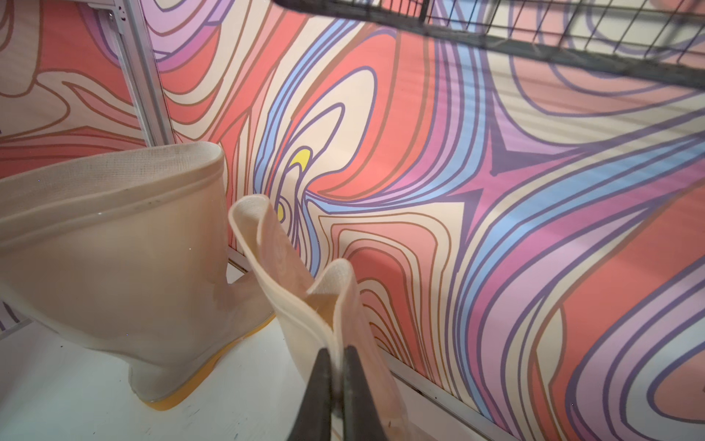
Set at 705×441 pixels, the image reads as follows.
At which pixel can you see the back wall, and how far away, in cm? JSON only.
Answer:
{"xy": [495, 190], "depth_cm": 23.6}

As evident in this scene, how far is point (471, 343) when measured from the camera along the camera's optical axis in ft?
1.043

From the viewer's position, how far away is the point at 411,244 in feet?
1.006

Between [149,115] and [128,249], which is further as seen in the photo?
[149,115]

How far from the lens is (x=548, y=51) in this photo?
0.180 m

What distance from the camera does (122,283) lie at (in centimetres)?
19.2

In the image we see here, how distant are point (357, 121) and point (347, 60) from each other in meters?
0.056

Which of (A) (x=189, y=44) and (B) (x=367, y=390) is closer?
(B) (x=367, y=390)

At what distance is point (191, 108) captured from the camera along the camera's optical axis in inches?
16.04

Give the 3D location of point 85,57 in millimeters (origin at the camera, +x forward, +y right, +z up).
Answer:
(350, -362, 216)

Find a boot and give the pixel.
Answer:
(278, 267)

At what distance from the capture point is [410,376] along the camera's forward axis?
366 mm

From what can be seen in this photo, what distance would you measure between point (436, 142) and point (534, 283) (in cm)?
16.8

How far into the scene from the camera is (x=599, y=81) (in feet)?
0.571

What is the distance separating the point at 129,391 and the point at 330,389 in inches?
14.90

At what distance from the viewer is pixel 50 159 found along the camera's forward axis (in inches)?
14.10

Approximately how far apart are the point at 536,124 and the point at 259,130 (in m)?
0.321

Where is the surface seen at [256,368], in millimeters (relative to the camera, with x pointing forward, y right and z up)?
(340, -115, -191)

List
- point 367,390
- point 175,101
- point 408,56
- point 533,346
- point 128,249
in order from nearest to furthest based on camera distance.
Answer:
point 367,390
point 128,249
point 408,56
point 533,346
point 175,101
